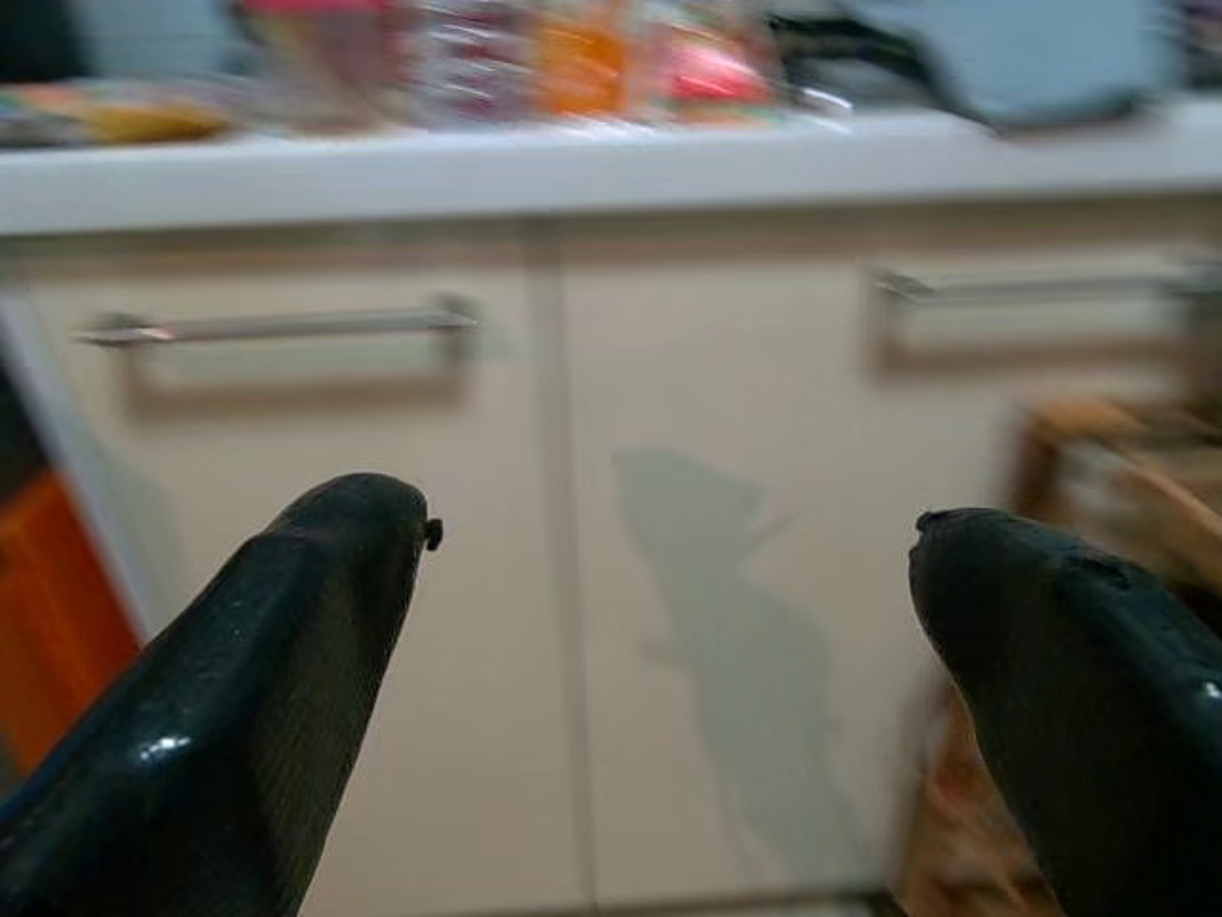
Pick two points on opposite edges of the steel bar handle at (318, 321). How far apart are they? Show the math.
True size: about 21.2 cm
Edge pixels: (77, 334), (469, 314)
Size in pixels = sqrt((469 - 77)^2 + (334 - 314)^2) = 393 px
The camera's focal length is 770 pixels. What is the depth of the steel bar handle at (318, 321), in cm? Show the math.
Distance = focal length * true size / size in pixels = 770 * 21.2 / 393 = 41.5 cm
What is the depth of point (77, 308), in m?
0.414
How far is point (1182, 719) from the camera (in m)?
0.060
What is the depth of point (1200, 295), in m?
0.453
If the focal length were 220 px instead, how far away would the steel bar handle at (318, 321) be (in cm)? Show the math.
Distance = focal length * true size / size in pixels = 220 * 21.2 / 393 = 11.9 cm
